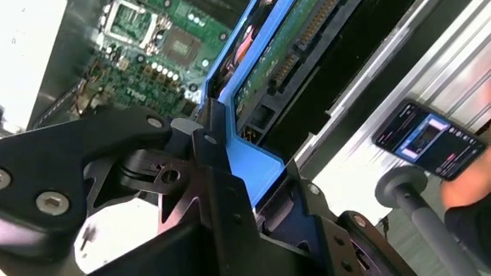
- Which is narrower when measured in real life, the phone or the processor chip?
- The processor chip.
- If the robot picked up the processor chip, which horizontal direction would it need to carry it to reach the phone?
- Right.
- I need the image direction: is the processor chip up or down from the phone in this shot?
- Up.
